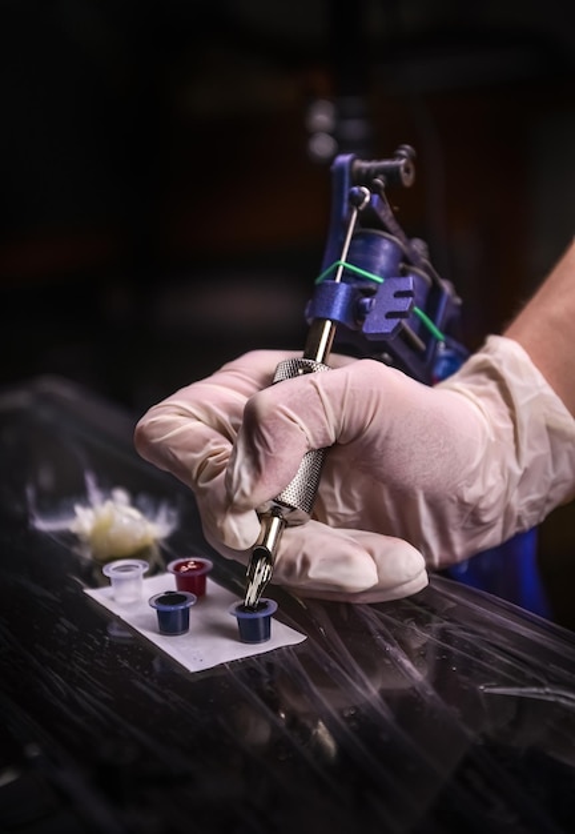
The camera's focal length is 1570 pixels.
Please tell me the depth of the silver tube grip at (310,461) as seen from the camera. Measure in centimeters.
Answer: 53.3 cm
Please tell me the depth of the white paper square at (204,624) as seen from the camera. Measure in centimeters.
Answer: 54.6 cm
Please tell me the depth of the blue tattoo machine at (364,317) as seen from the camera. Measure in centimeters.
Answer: 56.2 cm
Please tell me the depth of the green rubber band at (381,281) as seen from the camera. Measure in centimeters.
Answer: 57.1 cm
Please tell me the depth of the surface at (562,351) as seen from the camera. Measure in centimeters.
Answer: 59.7 cm
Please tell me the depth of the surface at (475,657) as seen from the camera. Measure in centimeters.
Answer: 52.2 cm
